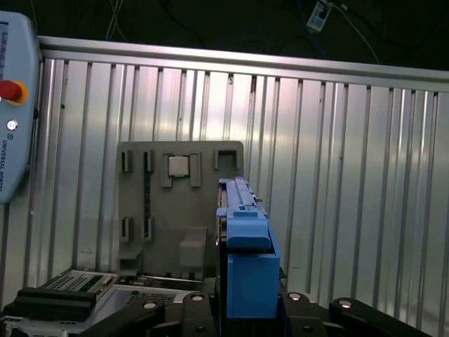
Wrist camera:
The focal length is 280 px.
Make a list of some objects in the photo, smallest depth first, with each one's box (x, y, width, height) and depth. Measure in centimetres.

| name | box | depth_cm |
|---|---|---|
| metal computer chassis | [3, 270, 198, 67] | 39.0 |
| white power strip | [307, 0, 25, 33] | 130.9 |

